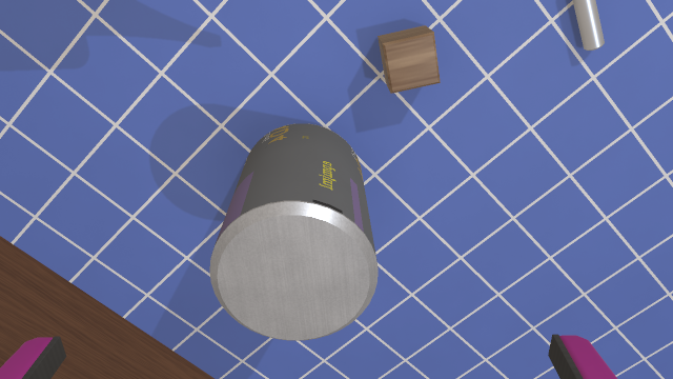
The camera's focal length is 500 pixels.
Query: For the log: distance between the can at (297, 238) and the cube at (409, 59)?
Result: That's roughly 11.5 cm.
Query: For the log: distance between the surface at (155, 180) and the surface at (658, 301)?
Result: That's roughly 36.6 cm.
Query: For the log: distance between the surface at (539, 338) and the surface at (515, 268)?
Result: That's roughly 7.0 cm.
